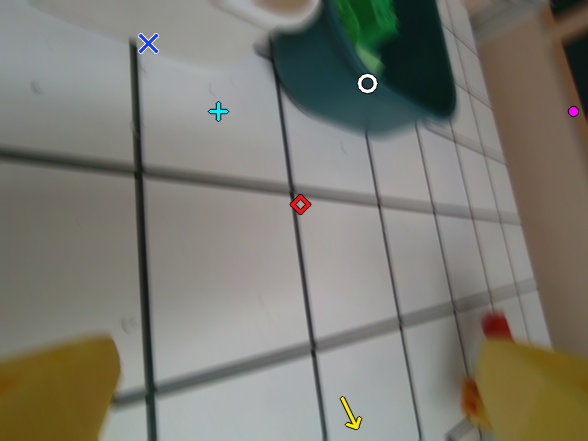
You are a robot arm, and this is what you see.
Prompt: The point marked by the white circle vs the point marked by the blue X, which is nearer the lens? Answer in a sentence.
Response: Of the two, the point marked by the white circle and the point marked by the blue X, the one nearest the camera is the point marked by the blue X.

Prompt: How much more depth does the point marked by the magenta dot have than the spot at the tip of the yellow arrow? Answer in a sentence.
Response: The point marked by the magenta dot is more remote from the camera than the spot at the tip of the yellow arrow by 35.0 cm.

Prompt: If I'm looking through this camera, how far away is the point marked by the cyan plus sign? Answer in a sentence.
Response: In camera coordinates, the point marked by the cyan plus sign has a depth of 21.4 cm.

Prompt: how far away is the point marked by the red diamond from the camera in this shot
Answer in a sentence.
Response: The point marked by the red diamond is at a depth of 24.3 cm.

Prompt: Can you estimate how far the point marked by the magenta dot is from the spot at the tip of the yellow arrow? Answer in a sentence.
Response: The estimated distance from the point marked by the magenta dot to the spot at the tip of the yellow arrow is 62.3 cm.

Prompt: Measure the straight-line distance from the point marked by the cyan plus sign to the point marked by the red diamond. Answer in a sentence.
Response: The 3D distance between the point marked by the cyan plus sign and the point marked by the red diamond comes to 7.8 cm.

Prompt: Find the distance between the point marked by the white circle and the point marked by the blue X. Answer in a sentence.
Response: The distance separating the point marked by the white circle and the point marked by the blue X is roughly 12.2 cm.

